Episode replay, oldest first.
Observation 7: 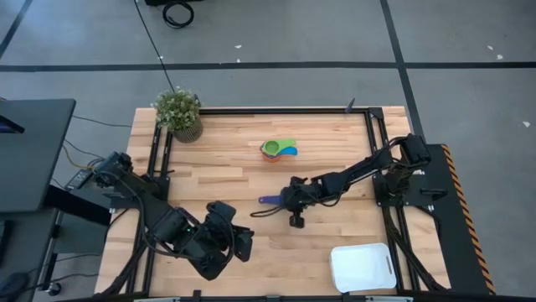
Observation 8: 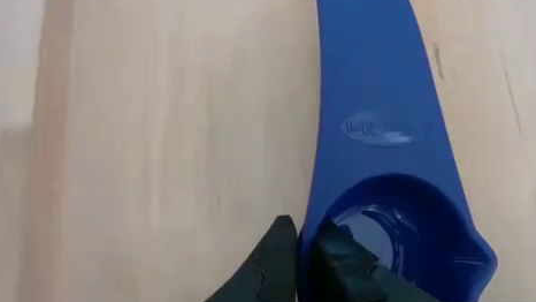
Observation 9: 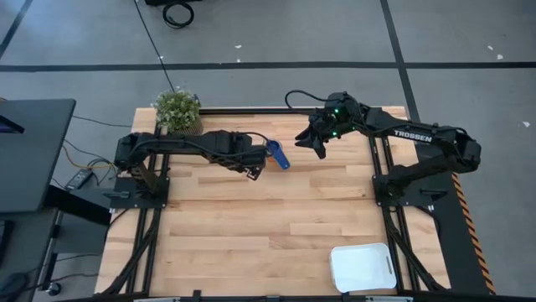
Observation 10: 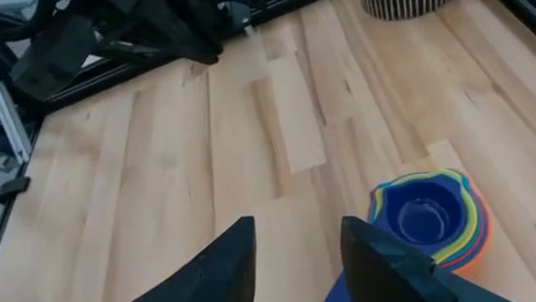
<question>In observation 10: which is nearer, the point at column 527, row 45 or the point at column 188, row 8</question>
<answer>point at column 188, row 8</answer>
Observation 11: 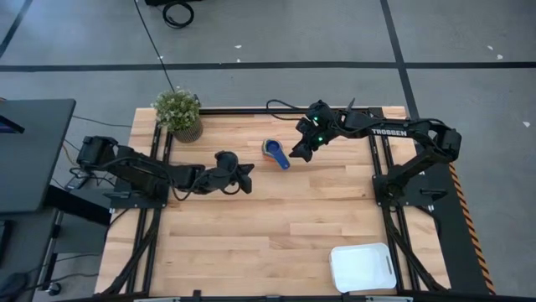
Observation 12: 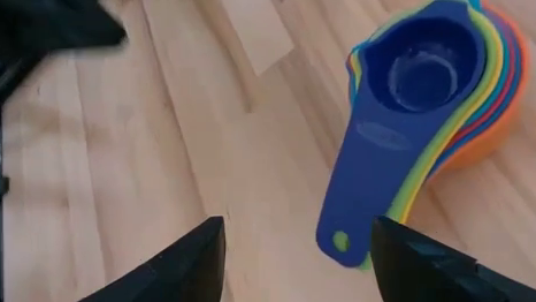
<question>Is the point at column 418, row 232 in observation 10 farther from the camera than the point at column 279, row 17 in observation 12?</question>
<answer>nope</answer>
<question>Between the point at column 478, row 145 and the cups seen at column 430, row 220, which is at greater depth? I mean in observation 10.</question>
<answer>point at column 478, row 145</answer>
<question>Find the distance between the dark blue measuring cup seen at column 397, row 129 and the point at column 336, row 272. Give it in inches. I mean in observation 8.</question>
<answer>1.9</answer>
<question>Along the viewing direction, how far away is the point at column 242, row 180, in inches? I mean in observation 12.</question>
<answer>12.0</answer>
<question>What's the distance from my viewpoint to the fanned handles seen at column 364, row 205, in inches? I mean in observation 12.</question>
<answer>6.9</answer>
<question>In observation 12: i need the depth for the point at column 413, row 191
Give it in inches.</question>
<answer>6.6</answer>
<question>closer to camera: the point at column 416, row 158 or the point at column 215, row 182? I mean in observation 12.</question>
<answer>point at column 416, row 158</answer>
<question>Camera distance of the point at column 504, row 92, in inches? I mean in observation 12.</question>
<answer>6.4</answer>
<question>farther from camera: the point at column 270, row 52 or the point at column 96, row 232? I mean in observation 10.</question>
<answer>point at column 270, row 52</answer>
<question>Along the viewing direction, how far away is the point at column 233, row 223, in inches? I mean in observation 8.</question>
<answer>4.9</answer>
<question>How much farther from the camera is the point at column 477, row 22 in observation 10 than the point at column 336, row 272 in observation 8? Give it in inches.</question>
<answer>14.8</answer>
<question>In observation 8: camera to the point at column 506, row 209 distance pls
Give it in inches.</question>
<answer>4.5</answer>
